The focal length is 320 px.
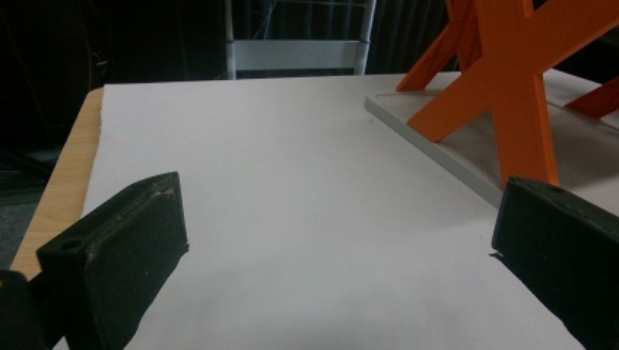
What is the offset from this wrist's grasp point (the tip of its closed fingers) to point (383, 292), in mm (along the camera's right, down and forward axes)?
(26, 50, 41)

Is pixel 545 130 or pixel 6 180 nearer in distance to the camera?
pixel 545 130

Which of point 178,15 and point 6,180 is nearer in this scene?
point 6,180

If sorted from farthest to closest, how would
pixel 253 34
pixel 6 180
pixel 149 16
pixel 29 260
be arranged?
1. pixel 253 34
2. pixel 149 16
3. pixel 6 180
4. pixel 29 260

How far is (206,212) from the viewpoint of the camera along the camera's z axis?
0.629 feet

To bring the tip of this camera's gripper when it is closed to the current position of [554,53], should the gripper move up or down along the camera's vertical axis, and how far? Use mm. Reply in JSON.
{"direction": "up", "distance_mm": 74}

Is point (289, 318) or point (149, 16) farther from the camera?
point (149, 16)

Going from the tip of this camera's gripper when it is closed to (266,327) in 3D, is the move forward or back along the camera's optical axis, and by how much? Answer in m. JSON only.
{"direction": "forward", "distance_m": 0.022}

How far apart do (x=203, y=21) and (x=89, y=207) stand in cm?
180.7

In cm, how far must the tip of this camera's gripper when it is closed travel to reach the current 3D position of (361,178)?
12.4

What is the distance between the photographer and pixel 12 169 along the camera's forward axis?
3.957 ft

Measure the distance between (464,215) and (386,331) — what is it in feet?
0.35

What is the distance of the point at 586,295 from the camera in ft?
0.22

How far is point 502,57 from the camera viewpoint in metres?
0.20

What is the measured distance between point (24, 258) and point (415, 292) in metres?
0.21

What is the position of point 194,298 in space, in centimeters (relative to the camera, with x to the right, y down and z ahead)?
(-5.2, 5.6, 14.4)

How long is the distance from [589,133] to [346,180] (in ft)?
0.89

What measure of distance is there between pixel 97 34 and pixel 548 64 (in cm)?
175.3

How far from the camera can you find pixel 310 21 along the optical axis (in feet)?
7.48

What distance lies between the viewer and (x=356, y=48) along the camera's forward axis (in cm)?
184.1

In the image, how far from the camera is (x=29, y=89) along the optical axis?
1.20 meters

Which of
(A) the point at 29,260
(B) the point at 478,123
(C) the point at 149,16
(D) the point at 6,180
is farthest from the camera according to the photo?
(C) the point at 149,16

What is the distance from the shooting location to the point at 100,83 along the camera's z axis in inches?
54.07

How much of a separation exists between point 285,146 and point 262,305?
0.15 meters

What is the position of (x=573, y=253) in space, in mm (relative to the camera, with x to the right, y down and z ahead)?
(59, 17, 70)

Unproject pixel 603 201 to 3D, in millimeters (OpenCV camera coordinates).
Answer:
(203, 18, 218)

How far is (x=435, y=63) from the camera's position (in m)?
0.37
